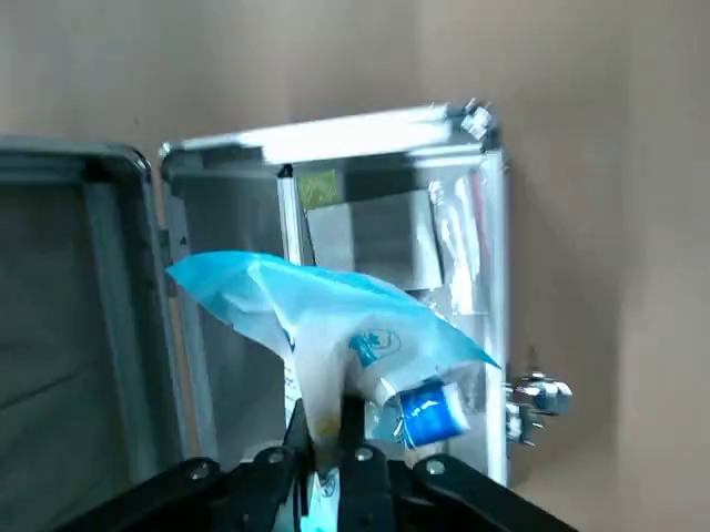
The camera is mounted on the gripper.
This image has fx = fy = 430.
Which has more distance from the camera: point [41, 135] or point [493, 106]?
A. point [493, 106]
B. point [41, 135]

B

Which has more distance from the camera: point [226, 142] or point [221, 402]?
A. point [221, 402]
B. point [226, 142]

A

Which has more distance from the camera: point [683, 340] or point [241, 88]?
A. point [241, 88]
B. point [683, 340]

A

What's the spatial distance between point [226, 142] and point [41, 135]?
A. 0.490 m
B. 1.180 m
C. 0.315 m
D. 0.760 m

C

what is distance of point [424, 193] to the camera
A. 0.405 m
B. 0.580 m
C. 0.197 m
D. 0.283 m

D

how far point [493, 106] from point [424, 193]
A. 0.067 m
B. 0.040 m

A

